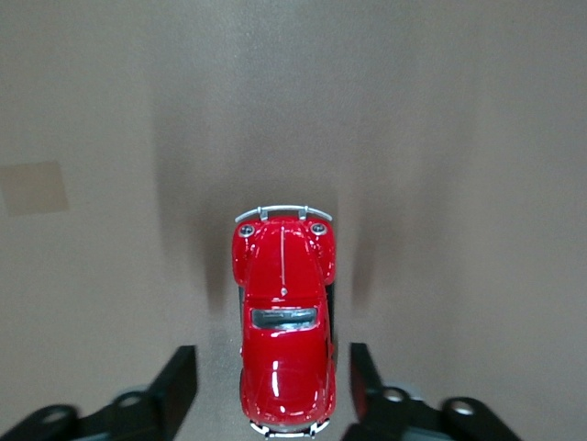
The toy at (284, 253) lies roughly 5.7 cm from the fingertips.
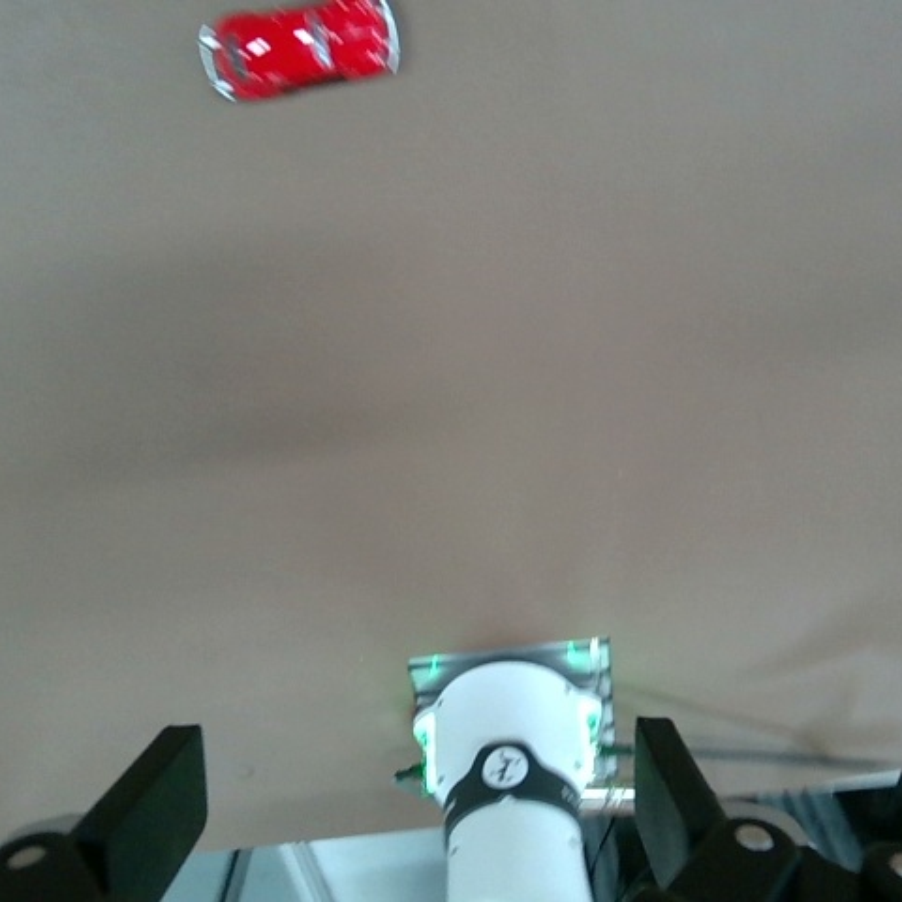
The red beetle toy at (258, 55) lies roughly 42.4 cm from the fingertips.
